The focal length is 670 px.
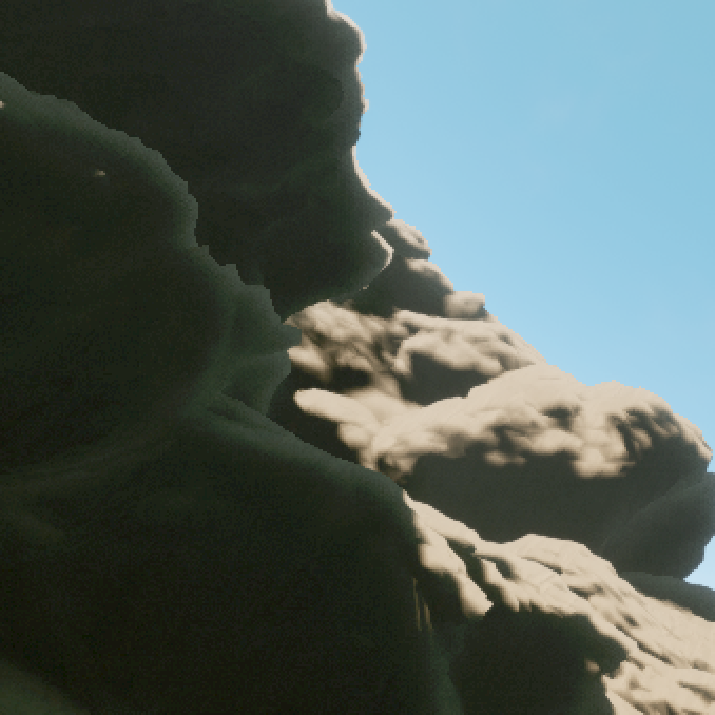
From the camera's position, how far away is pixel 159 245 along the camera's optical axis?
2282 centimetres

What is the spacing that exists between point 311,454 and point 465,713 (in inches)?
579

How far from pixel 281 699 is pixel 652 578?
6420cm

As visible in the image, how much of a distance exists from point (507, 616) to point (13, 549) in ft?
67.2

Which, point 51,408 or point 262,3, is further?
point 262,3

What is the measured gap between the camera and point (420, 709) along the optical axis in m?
24.4

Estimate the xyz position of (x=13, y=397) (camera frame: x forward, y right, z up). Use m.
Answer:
(19.34, -8.95, -0.98)

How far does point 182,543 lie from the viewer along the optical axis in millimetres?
22144

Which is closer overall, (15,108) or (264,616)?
(15,108)

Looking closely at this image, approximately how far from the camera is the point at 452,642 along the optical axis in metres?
28.7

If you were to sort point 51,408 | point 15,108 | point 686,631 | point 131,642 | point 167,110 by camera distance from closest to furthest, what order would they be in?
1. point 15,108
2. point 51,408
3. point 131,642
4. point 167,110
5. point 686,631

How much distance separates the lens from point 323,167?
4860cm

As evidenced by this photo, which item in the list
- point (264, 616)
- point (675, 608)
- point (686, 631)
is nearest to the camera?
point (264, 616)

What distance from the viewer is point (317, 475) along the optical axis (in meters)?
25.2

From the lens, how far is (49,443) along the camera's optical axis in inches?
766

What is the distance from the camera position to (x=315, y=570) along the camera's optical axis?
24.7 meters

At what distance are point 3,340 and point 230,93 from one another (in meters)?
24.4

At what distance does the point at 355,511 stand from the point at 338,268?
34016 millimetres

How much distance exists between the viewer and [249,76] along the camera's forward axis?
39.1m

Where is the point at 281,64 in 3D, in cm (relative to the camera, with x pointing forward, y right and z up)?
(3982, -425, 1739)

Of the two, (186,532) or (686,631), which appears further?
(686,631)

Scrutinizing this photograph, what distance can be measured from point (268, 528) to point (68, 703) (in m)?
7.63

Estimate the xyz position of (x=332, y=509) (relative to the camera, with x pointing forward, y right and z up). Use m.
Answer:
(25.82, -0.76, -5.58)
